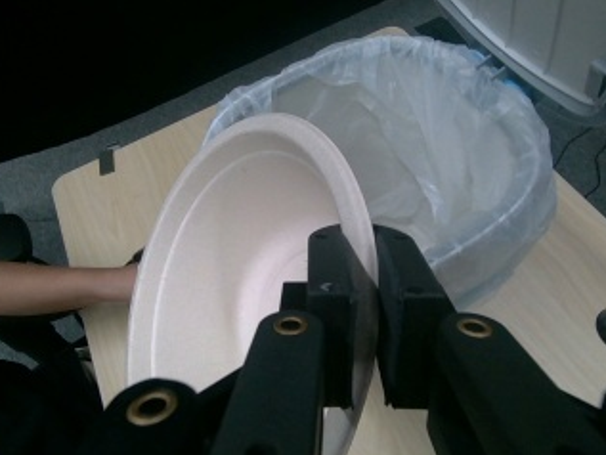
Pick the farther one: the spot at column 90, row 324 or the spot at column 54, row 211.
The spot at column 54, row 211.

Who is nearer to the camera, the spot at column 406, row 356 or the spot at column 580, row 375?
The spot at column 406, row 356.

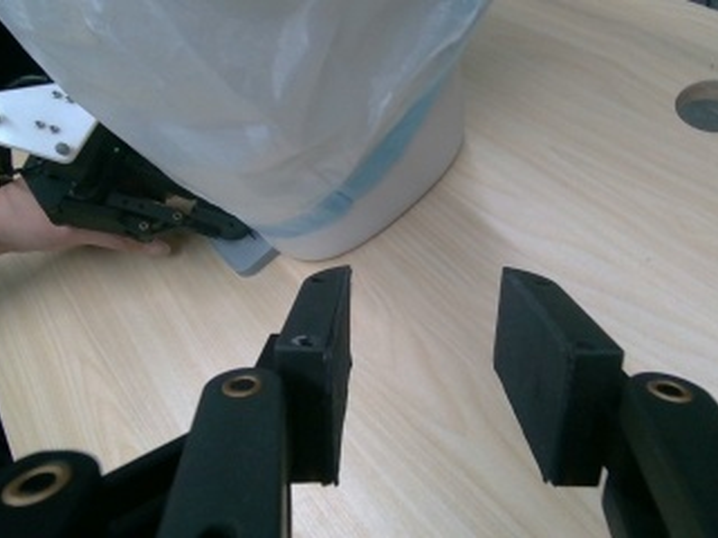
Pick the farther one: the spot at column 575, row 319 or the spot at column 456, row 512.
The spot at column 456, row 512.

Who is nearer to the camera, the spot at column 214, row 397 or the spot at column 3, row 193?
The spot at column 214, row 397.

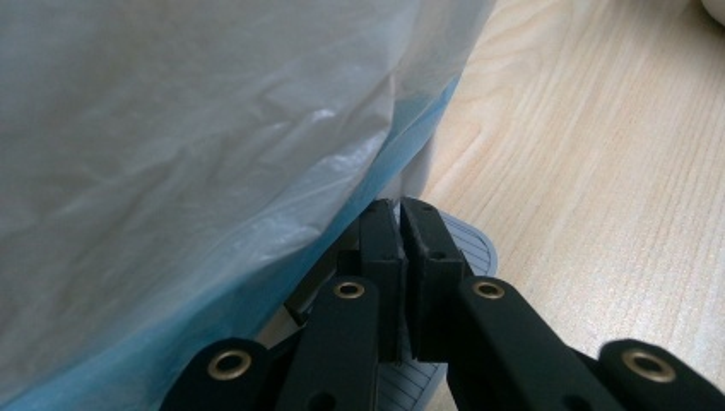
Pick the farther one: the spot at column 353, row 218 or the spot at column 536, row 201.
The spot at column 536, row 201.

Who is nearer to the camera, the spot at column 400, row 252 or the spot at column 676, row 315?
The spot at column 400, row 252.

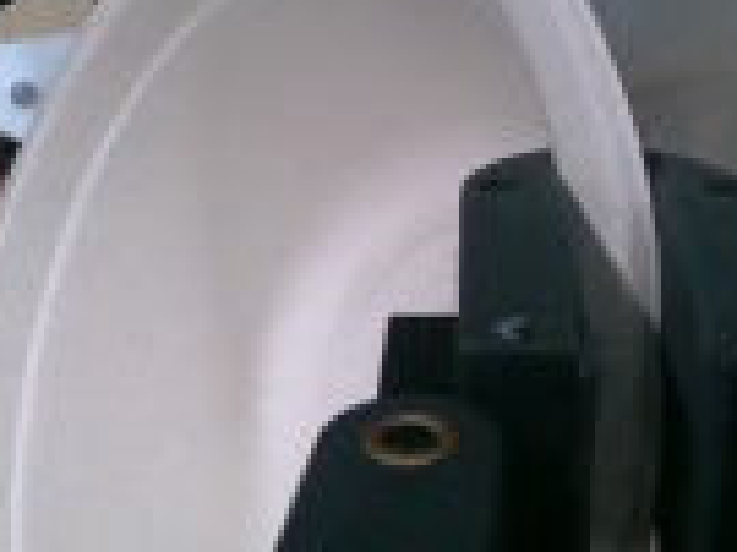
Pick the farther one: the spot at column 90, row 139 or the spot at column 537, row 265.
The spot at column 90, row 139.

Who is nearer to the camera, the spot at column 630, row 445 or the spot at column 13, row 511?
The spot at column 630, row 445.

